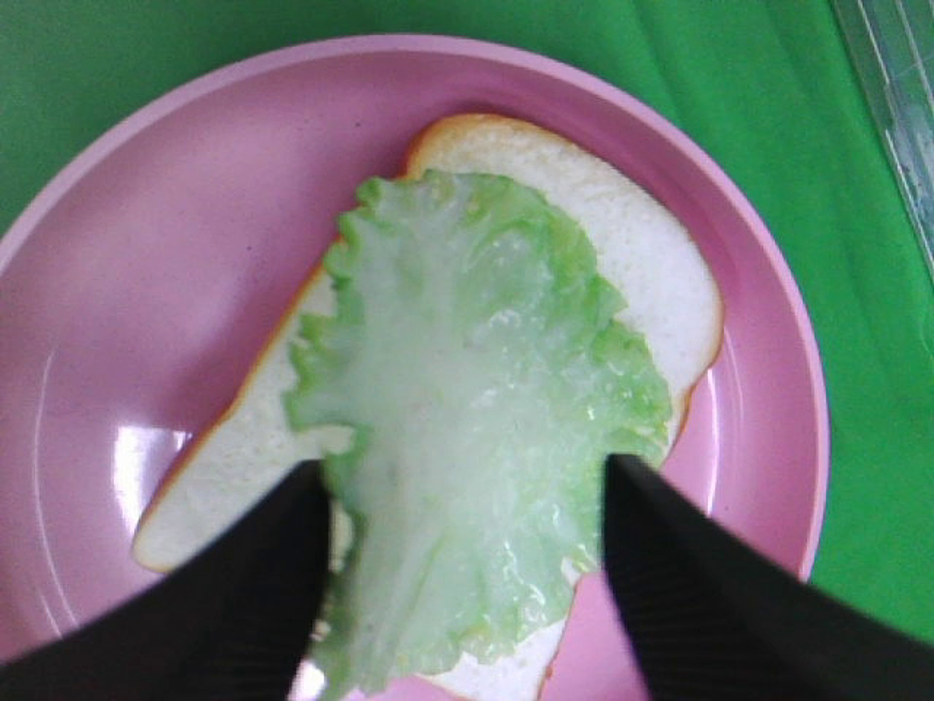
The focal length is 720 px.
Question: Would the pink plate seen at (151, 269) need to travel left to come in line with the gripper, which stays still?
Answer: No

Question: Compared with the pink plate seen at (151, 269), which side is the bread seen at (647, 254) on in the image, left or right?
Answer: Right

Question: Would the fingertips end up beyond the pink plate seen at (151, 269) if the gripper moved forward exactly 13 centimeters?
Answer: Yes

